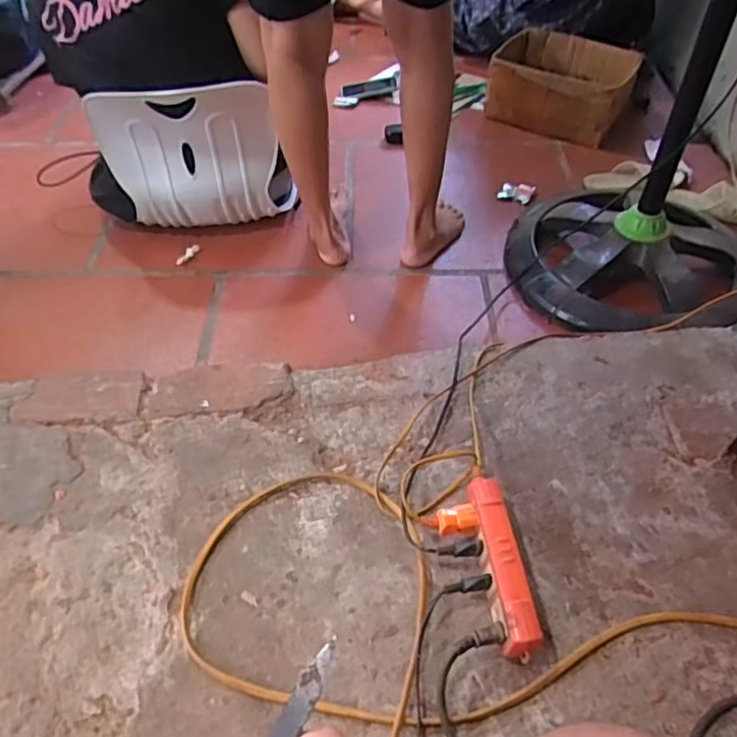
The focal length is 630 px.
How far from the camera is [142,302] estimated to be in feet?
3.690

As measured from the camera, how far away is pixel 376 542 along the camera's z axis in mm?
761

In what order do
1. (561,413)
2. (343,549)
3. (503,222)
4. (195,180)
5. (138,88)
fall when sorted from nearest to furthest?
1. (343,549)
2. (561,413)
3. (138,88)
4. (195,180)
5. (503,222)

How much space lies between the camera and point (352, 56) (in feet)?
5.532

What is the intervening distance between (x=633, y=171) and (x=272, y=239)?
2.379ft

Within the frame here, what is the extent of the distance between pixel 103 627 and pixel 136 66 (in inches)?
32.18

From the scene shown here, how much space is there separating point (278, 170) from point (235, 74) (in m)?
0.191

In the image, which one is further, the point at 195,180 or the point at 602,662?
the point at 195,180

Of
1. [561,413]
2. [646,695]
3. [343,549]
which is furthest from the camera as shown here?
[561,413]

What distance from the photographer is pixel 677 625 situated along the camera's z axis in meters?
0.686

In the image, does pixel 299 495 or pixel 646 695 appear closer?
pixel 646 695

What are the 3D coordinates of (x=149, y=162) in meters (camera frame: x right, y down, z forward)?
(-0.385, -0.362, 1.100)

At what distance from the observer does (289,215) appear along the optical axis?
1.282m

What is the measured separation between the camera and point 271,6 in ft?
2.670

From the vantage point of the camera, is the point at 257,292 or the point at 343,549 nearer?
the point at 343,549

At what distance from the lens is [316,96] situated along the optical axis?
92.1cm

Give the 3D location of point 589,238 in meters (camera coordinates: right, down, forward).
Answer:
(0.387, -0.227, 1.096)

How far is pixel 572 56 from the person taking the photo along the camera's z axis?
4.630 feet

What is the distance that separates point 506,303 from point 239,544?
616 mm

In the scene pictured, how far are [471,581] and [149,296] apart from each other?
0.770 m

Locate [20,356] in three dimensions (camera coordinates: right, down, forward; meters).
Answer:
(-0.576, -0.019, 1.038)

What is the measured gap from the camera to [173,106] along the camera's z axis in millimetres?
1021

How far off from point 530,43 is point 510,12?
0.088 metres
